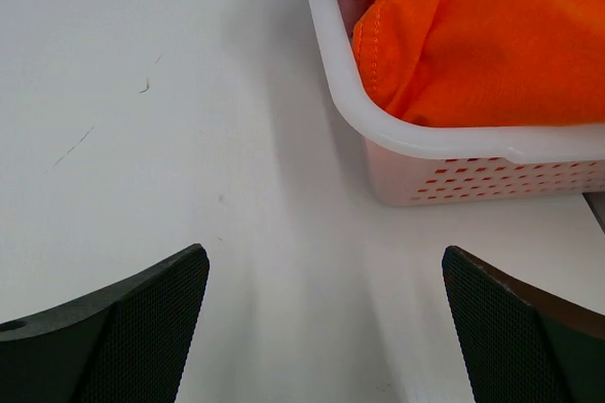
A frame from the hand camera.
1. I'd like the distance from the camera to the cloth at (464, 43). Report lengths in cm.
15.5
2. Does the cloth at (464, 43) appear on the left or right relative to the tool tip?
right
